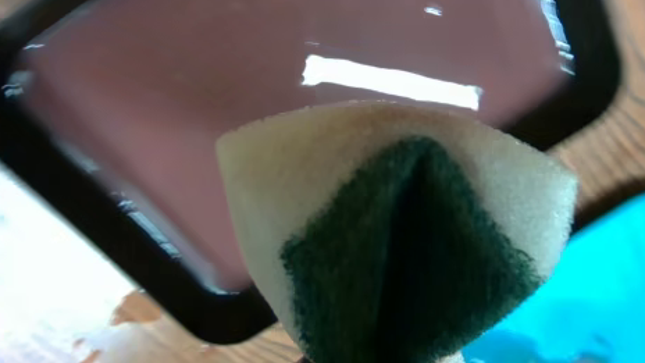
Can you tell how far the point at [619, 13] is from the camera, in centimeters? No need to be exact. I'd say 25 cm.
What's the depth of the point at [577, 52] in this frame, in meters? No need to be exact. About 0.24 m from the camera.
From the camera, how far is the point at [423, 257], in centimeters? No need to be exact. That's 7 cm.
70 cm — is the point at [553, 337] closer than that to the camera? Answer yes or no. Yes
